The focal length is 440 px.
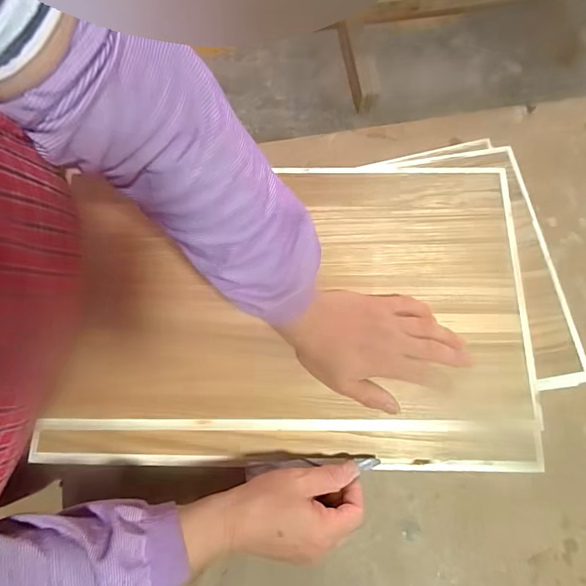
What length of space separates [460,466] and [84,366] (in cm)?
36.3

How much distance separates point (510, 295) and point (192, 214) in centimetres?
32.5

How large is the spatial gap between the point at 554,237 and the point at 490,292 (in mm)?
152

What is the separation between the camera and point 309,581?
16.36 inches

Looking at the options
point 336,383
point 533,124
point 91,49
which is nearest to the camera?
point 91,49

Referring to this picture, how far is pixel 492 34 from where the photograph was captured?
1536 millimetres

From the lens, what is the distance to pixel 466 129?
0.557 m

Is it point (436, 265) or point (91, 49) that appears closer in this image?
point (91, 49)

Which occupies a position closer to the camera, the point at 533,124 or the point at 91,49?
the point at 91,49

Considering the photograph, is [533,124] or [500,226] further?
[533,124]

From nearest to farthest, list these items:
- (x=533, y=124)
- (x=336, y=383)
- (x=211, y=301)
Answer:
(x=336, y=383)
(x=211, y=301)
(x=533, y=124)

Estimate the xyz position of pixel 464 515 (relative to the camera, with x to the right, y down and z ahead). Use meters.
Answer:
(0.168, 0.218, 0.428)

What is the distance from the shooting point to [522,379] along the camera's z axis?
0.410 m

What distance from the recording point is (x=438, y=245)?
17.77 inches

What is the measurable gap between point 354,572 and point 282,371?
204 mm

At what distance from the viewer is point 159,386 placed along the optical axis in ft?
1.339

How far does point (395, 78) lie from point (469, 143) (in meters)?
1.245

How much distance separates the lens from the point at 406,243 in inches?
17.80

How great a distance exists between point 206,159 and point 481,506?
41.3cm

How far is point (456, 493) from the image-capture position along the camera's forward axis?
435 millimetres

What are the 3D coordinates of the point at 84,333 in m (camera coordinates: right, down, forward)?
(-0.203, 0.040, 0.425)

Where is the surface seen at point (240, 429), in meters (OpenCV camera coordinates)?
(-0.048, 0.126, 0.402)

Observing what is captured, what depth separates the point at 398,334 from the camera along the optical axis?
39.2cm
